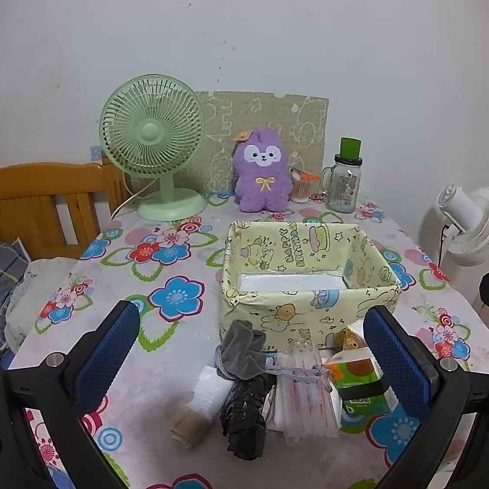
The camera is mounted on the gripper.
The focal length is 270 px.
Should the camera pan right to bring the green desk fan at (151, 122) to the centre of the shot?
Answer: No.
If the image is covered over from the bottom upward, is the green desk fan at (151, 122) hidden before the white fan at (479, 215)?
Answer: No.
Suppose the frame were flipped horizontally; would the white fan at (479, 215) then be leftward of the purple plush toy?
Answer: Yes.
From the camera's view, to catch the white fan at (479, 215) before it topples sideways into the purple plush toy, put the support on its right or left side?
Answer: Left.
